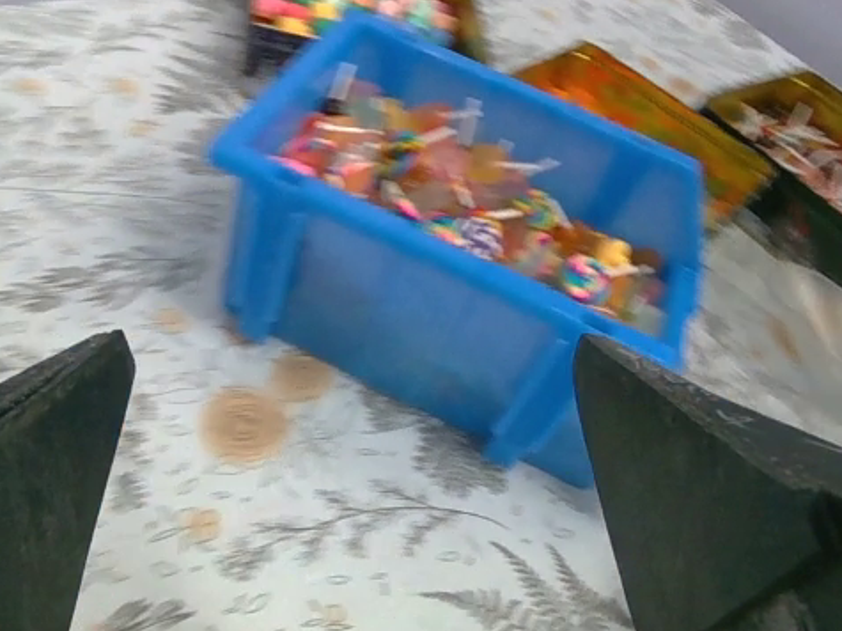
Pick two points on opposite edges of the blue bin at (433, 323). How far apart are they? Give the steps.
Real span ≈ 17.5 cm
Edges: (383, 392), (524, 86)
Span in the image = sqrt((524 - 383)^2 + (392 - 86)^2) = 337 px
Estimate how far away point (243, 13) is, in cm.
60.0
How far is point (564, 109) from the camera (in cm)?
40.0
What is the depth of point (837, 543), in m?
0.068
